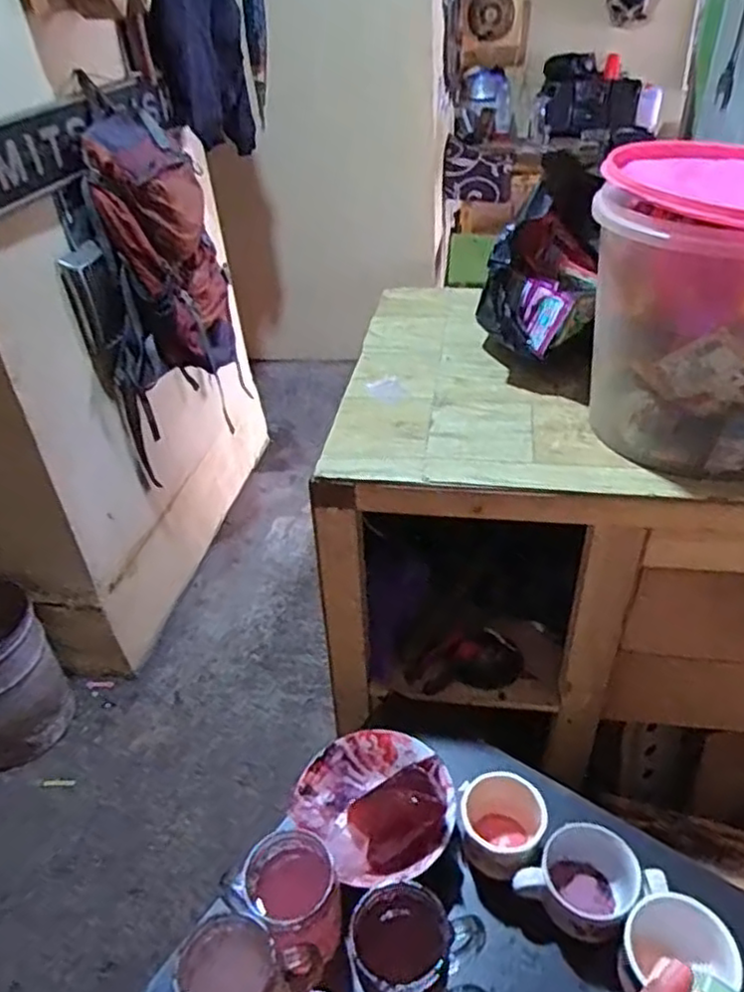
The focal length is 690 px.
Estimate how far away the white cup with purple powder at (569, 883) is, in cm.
62.7
